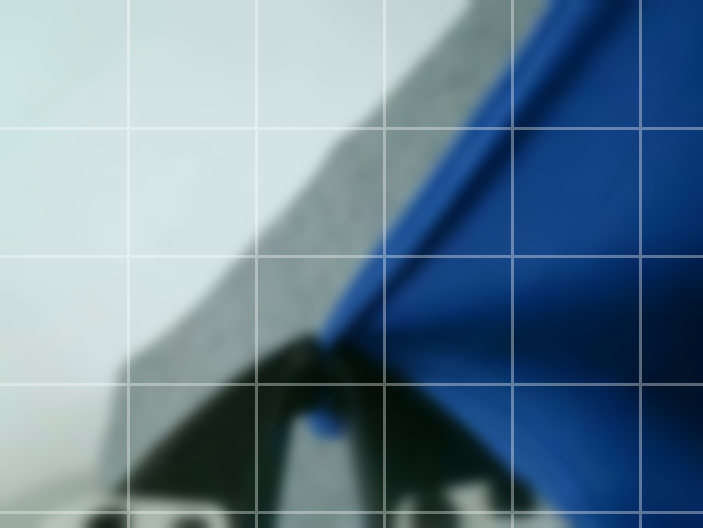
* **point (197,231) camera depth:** 0.32m.
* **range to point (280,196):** 0.30m.
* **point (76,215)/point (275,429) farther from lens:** Point (76,215).
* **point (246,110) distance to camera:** 0.30m.
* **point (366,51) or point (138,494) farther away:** Point (366,51).
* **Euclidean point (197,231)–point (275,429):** 0.24m.
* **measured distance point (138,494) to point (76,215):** 0.30m.
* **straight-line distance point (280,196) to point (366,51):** 0.10m.
